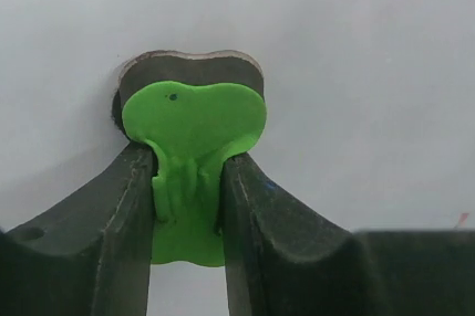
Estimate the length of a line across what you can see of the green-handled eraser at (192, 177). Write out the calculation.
Real size ≈ 5.9 cm
Edges: (192, 54), (192, 262)
Apparent size = 262 - 54 = 208 px
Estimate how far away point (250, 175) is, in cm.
10.8
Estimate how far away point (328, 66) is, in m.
0.148
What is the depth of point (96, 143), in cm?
14.5
